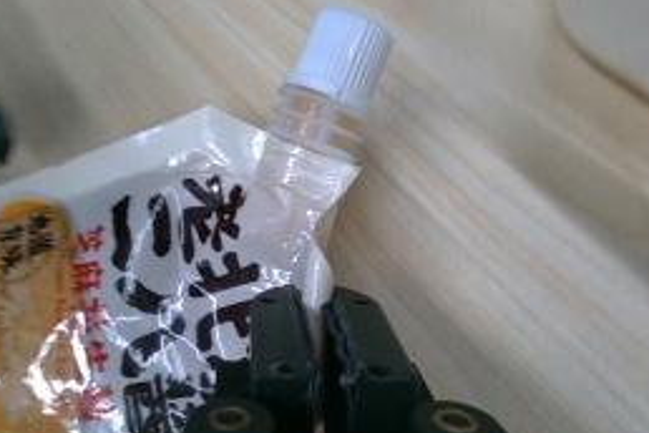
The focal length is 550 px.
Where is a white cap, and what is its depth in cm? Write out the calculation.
Position in the image: (348, 46)
Opposite edges: (307, 40), (378, 73)
Size in pixels = sqrt((378 - 307)**2 + (73 - 40)**2) = 78 px
Actual size ~ 1.7 cm
Depth = focal length * actual size / size in pixels = 550 * 1.7 / 78 = 12.0 cm
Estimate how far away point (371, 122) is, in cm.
14.2
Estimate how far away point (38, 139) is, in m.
0.178
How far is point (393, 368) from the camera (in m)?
0.073
